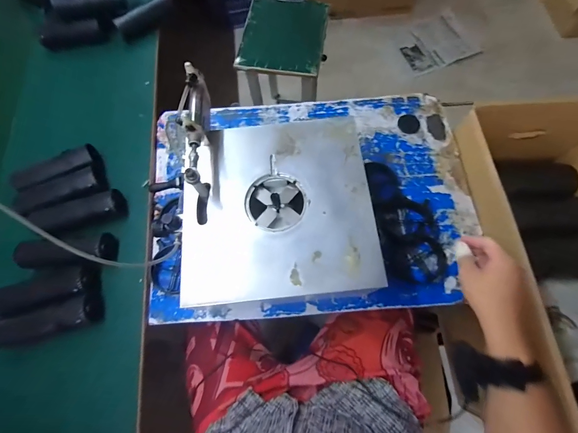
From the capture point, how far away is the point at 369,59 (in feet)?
5.709

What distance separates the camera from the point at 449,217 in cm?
60.0

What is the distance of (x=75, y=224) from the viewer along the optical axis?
57.7 centimetres

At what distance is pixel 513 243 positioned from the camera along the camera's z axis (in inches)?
20.14

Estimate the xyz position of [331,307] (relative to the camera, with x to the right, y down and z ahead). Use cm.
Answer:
(8.2, 17.7, 55.5)

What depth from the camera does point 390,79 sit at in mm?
1729

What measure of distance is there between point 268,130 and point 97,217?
382 mm

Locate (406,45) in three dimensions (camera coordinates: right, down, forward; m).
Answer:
(0.712, -1.034, 1.737)

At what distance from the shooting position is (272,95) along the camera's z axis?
4.449 feet

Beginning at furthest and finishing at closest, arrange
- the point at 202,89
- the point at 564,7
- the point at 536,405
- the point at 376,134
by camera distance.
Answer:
the point at 564,7, the point at 376,134, the point at 202,89, the point at 536,405

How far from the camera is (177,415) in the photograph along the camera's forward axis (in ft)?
3.533

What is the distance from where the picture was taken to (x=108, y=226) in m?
0.591

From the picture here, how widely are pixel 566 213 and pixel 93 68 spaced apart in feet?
4.304

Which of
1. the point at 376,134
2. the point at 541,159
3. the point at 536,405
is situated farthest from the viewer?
the point at 541,159

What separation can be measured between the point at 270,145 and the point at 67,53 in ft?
2.139

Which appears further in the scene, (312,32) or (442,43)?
(442,43)

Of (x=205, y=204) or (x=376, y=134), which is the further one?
(x=376, y=134)

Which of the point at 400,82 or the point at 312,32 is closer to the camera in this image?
the point at 312,32

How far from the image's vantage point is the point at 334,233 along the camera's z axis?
0.440 meters

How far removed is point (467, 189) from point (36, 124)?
3.316 ft

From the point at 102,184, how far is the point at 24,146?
0.816 ft

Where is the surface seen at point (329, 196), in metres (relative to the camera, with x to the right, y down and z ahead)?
(0.066, -0.032, 0.463)

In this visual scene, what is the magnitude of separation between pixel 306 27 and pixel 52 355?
1.034m
